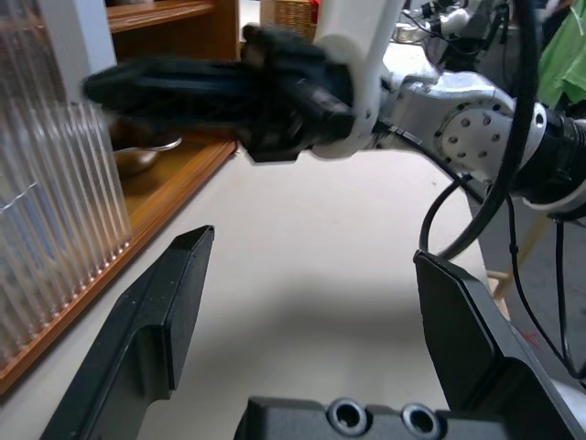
Tell me which of the spot at pixel (478,89) and the spot at pixel (383,263) sits nearer to the lens.
=> The spot at pixel (478,89)
From where this photo was taken, how far away is the spot at pixel (69,267)?
=> 21 centimetres
quick q: the spot at pixel (183,83) farther from cam than the spot at pixel (98,31)? Answer yes or no.
=> No
Quick one: depth of the spot at pixel (12,257)?
=> 18 centimetres
The spot at pixel (17,415) is how far from the camera?
=> 18 centimetres
